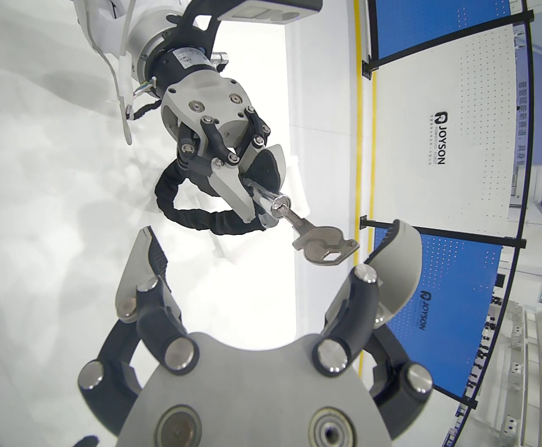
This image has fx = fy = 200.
Would you say the surface at (260, 62) lies more than 10 inches from where the camera is? True or false? -> True
depth from camera for the surface at (341, 277) -> It's about 79.6 inches away.
Estimate the camera's range to the surface at (214, 427). -> 1.8 inches or so.
Compared with the surface at (101, 142), is the surface at (218, 285) closer to the camera? True or false? -> False
